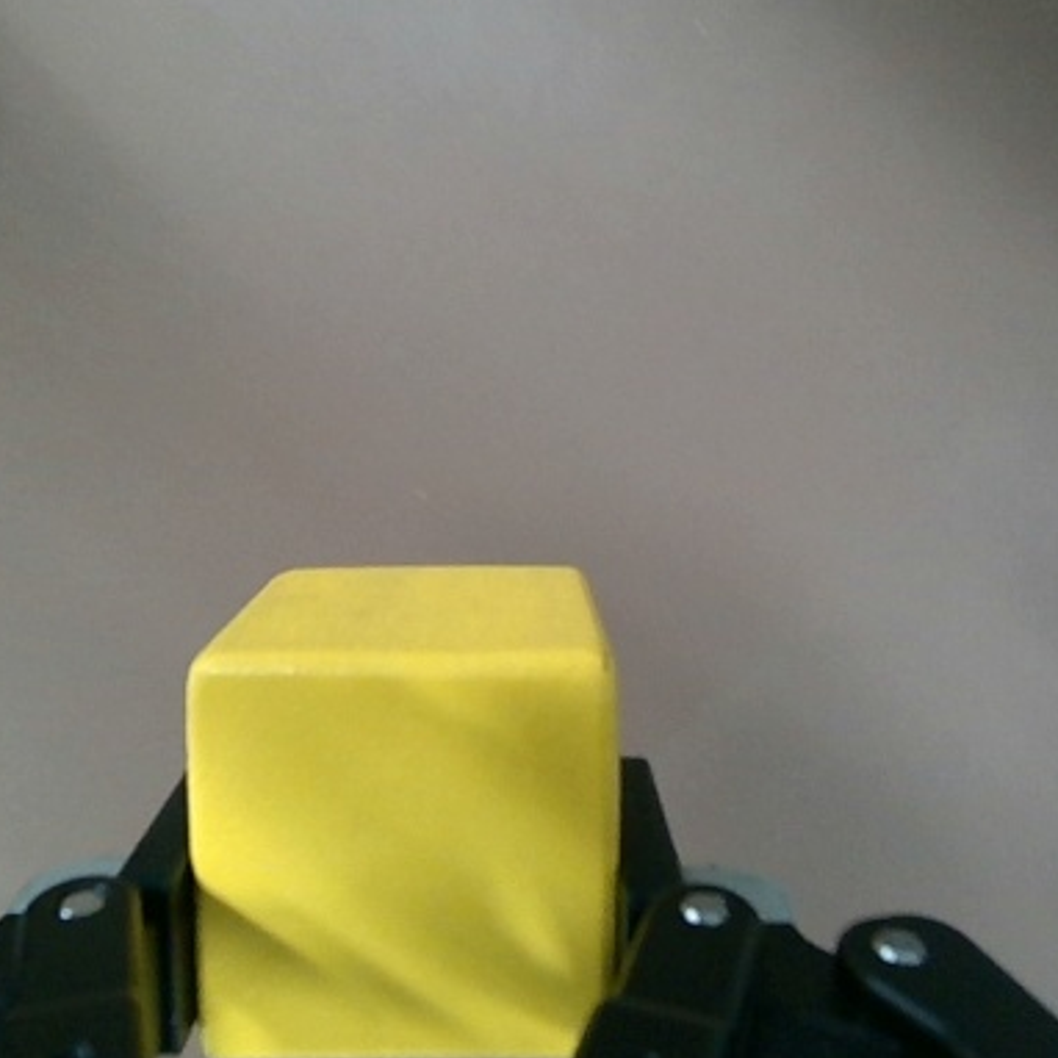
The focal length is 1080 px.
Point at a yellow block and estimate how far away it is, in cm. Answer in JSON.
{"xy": [402, 727], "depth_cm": 12.4}
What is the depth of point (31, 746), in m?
0.57
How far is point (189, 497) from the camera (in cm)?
54.6
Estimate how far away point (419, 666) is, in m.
0.12
